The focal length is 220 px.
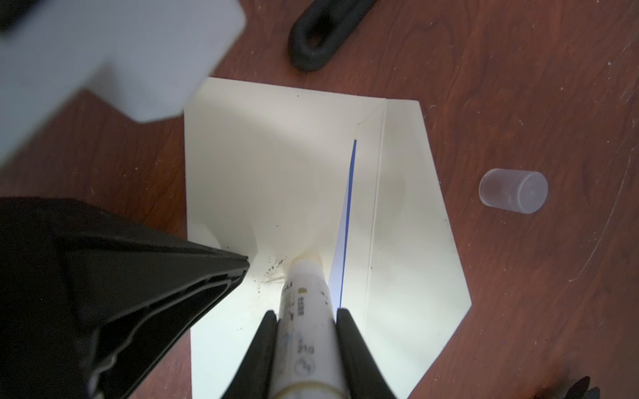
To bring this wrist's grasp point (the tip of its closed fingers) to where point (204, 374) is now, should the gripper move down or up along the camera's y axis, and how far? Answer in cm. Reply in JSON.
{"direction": "down", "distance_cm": 5.4}

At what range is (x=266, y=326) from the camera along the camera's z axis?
80 mm

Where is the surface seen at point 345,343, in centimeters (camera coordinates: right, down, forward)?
(1.3, 4.4, 7.1)

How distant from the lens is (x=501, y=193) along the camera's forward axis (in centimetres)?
14.7

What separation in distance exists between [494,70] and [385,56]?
80 millimetres

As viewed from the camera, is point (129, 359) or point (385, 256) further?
point (385, 256)

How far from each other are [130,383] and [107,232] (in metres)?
0.05

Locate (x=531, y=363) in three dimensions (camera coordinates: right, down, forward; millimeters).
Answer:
(203, 142, 201)

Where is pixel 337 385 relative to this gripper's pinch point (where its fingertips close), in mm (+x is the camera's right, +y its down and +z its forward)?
(9, -4, -36)

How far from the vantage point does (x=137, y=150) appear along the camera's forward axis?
0.11m

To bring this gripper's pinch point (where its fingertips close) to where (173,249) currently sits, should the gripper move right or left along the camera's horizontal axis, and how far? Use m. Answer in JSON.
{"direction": "left", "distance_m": 0.049}

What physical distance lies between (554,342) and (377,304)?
191 mm

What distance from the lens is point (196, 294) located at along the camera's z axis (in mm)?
104

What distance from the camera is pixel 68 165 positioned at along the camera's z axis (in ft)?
0.35

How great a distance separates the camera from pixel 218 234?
5.00 inches

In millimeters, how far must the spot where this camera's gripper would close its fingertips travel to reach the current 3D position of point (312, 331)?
20

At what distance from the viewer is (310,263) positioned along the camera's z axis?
0.13 meters

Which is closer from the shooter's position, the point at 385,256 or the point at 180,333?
the point at 180,333

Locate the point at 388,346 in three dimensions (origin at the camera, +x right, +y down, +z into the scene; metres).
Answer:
(0.060, 0.105, 0.164)

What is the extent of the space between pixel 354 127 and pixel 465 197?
96 mm

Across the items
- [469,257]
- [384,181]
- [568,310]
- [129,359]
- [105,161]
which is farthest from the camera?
[568,310]

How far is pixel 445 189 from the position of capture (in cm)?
15.4

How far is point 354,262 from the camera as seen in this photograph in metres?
0.15

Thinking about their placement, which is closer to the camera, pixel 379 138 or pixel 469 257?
pixel 379 138

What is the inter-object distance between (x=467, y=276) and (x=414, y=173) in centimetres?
9.1

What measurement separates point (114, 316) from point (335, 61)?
137 millimetres

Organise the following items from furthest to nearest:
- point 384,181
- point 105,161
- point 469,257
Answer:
point 469,257, point 384,181, point 105,161
